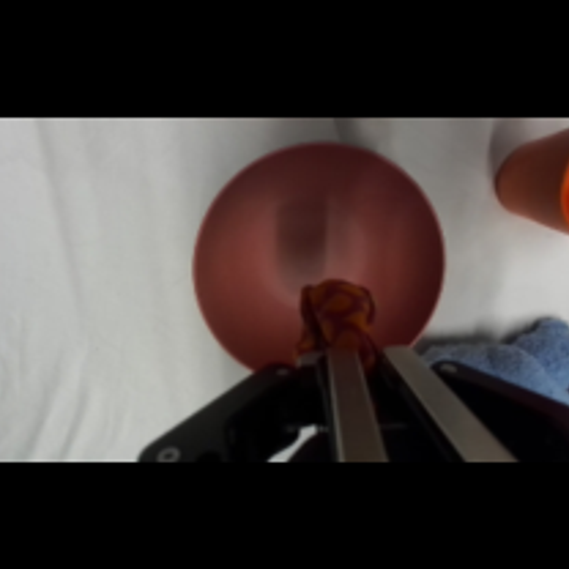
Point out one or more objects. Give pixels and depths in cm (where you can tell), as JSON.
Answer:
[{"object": "red ball", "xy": [337, 307]}, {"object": "pink bowl", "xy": [263, 231], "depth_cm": 27.1}]

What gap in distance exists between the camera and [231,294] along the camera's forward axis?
258mm

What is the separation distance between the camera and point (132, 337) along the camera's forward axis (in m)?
0.303

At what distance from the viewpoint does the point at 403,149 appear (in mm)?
261

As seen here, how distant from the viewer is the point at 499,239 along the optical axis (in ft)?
0.919

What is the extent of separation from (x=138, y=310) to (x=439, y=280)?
0.249m

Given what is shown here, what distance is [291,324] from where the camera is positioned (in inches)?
11.28

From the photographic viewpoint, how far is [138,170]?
10.41 inches

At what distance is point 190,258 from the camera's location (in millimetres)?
284

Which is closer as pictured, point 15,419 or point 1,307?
point 1,307

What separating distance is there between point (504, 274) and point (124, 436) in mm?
393

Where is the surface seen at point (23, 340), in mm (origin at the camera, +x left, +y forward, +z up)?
(245, 303, -53)

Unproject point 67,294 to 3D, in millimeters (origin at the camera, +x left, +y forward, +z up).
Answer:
(194, 291, -9)

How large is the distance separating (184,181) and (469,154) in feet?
0.735

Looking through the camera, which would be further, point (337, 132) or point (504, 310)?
point (504, 310)

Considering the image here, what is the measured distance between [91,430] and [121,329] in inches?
4.81

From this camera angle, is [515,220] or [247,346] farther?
[515,220]

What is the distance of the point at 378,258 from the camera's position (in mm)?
275
